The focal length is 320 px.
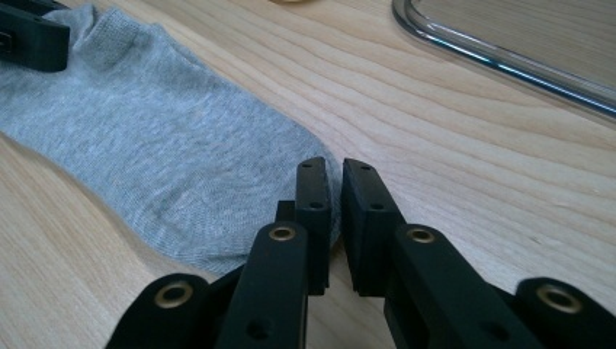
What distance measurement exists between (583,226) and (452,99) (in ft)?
0.22

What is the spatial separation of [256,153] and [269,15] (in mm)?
98

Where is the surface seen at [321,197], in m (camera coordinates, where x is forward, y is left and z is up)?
(0.080, -0.004, -0.006)

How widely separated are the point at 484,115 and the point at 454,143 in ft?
0.06

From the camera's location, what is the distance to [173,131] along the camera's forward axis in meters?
0.13

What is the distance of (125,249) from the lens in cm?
12.0

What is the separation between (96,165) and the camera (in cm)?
12.5

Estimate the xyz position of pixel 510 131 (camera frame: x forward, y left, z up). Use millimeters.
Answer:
(126, -82, 17)

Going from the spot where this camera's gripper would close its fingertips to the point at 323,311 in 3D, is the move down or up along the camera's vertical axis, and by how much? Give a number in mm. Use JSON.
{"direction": "down", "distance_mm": 39}

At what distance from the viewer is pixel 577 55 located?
139 mm

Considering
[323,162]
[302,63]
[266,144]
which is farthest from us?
[302,63]

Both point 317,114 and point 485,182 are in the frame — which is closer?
point 485,182

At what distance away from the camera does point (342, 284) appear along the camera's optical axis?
0.11m

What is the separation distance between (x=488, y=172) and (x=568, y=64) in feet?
0.23

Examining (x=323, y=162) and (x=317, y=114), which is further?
(x=317, y=114)

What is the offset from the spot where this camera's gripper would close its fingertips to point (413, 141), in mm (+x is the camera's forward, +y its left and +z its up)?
(16, -34, 20)

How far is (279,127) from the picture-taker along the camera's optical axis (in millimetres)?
125

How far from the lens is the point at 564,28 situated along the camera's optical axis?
0.482 ft

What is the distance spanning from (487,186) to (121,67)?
0.586 feet

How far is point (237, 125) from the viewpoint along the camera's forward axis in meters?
0.13

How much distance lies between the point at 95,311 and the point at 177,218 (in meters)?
0.05

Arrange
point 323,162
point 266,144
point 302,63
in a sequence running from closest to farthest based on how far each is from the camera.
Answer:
point 323,162, point 266,144, point 302,63

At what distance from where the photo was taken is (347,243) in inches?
3.53

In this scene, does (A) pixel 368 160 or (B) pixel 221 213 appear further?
(A) pixel 368 160

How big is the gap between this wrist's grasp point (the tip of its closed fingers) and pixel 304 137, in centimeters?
2.4

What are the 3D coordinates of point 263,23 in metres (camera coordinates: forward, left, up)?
(0.172, 0.024, 0.082)

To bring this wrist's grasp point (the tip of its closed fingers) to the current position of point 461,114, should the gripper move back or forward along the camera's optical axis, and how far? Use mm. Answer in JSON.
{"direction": "forward", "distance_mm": 20}
